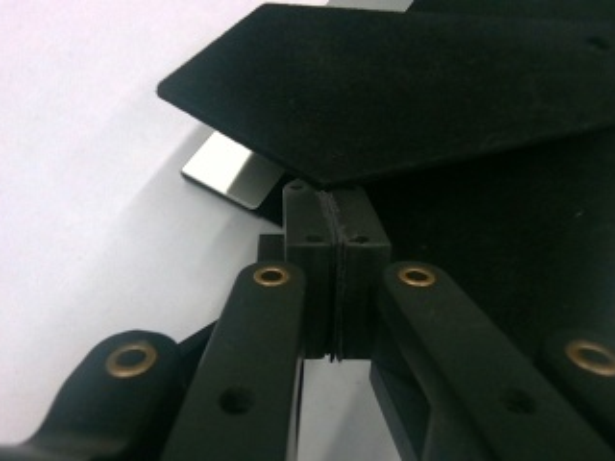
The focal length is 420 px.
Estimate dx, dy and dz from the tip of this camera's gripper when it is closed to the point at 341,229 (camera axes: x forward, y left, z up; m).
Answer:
(-0.020, -0.006, -0.004)

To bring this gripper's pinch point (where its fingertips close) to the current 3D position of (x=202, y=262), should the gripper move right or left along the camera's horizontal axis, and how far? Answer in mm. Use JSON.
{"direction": "left", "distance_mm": 31}

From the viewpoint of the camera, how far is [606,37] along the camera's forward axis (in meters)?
0.131

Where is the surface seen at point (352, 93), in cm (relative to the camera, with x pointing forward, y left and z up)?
(10.9, -1.2, 3.6)

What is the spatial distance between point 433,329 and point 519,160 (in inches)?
3.31

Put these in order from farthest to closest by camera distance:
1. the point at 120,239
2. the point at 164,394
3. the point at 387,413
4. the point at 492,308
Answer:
1. the point at 120,239
2. the point at 492,308
3. the point at 387,413
4. the point at 164,394

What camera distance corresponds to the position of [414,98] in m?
0.110

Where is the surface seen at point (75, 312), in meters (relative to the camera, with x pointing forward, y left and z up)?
(0.112, 0.064, -0.023)

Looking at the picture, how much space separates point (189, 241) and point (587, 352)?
0.097 m

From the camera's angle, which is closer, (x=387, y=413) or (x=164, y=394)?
(x=164, y=394)

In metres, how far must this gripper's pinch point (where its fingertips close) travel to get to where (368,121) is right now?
0.027

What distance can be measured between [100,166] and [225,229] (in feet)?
0.166

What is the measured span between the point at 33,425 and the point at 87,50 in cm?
13.6

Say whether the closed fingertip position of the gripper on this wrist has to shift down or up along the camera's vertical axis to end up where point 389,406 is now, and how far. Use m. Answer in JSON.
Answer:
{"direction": "down", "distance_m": 0.037}

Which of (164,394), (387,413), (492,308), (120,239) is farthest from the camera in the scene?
(120,239)

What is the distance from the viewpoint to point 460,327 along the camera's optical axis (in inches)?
2.55

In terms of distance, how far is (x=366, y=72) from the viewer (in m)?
0.113

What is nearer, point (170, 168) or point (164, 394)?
point (164, 394)

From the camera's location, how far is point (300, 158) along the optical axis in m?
0.099

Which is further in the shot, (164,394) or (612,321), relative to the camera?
(612,321)

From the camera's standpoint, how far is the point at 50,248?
0.121 metres

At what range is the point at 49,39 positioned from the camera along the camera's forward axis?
16.6 cm

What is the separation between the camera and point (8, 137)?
0.468ft

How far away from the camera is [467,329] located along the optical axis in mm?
64

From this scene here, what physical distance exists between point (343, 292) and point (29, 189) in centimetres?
11.1

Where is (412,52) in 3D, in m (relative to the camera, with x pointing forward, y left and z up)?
(0.119, -0.030, 0.051)

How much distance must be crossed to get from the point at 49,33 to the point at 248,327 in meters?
0.172
